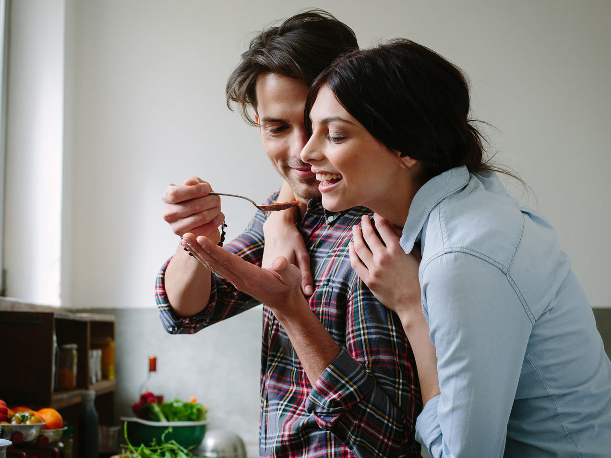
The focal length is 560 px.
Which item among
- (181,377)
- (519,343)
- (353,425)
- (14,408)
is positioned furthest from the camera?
(181,377)

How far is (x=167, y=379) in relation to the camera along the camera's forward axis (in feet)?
10.6

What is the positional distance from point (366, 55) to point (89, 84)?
281 centimetres

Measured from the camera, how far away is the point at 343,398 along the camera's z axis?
884mm

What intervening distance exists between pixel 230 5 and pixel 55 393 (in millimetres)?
2429

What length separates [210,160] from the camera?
336 centimetres

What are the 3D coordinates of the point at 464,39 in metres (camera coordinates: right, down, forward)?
(0.98, -1.17, 3.50)

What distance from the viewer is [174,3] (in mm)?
3418

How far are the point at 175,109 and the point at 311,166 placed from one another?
8.32 feet

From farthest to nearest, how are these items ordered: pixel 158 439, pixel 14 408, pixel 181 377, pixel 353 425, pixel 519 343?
pixel 181 377, pixel 158 439, pixel 14 408, pixel 353 425, pixel 519 343

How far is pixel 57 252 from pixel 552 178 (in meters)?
2.90

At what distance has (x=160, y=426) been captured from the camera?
2705 millimetres

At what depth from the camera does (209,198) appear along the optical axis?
107 centimetres

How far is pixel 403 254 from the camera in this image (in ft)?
3.19

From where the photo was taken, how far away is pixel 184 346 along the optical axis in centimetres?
324

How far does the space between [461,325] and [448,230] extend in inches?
5.7

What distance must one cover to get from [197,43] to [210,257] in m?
2.83

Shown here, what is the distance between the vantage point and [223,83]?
337cm

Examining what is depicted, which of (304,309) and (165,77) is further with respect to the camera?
(165,77)

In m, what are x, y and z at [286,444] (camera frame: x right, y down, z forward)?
(-0.03, 0.38, 1.00)

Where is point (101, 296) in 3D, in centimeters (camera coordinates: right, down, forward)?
(-119, 40, 327)

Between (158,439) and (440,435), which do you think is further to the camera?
(158,439)
